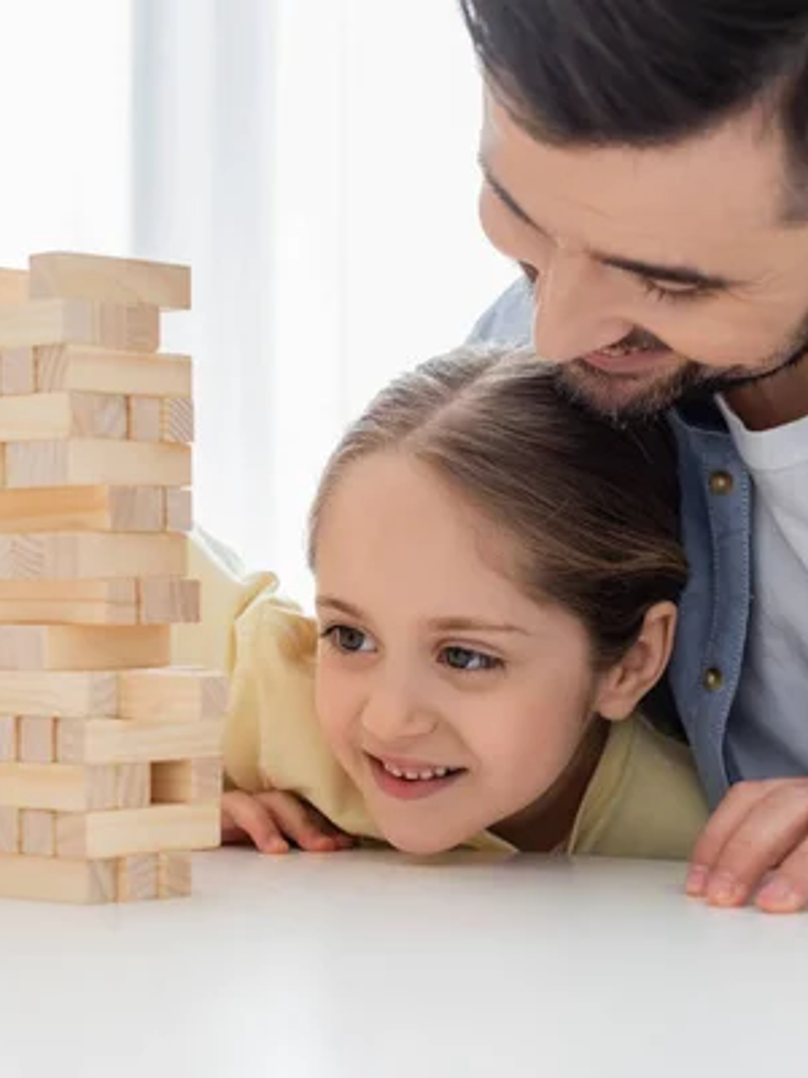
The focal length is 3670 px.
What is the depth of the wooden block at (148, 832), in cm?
117.4
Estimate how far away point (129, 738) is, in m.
1.167
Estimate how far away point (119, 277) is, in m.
1.186
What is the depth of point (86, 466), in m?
1.172
